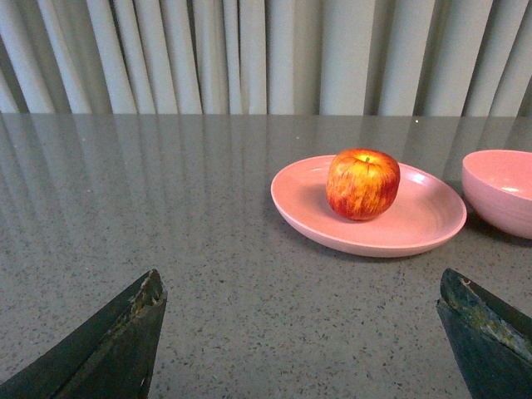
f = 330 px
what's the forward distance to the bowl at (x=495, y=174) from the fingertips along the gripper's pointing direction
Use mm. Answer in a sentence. To be level with the bowl at (x=495, y=174), the gripper must still advance 266 mm.
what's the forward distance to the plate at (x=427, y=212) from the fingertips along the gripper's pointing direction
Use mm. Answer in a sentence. To be level with the plate at (x=427, y=212), the gripper must still advance 222 mm.
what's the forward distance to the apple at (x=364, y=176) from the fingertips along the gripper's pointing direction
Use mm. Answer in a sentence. To be level with the apple at (x=364, y=176), the gripper must still advance 195 mm.
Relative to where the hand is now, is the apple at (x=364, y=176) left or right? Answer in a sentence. To bring the tool in line with the apple at (x=364, y=176), nudge it right.
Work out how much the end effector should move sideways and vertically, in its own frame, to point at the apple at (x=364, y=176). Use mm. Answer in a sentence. Aligning the claw with the apple at (x=364, y=176) in the gripper's frame takes 81 mm to the right and 59 mm down.
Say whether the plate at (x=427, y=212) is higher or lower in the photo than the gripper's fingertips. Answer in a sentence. The plate at (x=427, y=212) is higher in the photo.
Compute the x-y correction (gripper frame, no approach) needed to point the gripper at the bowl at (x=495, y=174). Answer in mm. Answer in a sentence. To line the gripper up with the bowl at (x=495, y=174) in its own frame, it should move 256 mm to the right and 90 mm down.
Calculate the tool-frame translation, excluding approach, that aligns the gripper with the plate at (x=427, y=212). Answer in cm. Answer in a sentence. To line the gripper up with the plate at (x=427, y=212) in its own frame, it should move 16 cm to the right and 11 cm down.
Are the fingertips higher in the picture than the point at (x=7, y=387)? Yes.
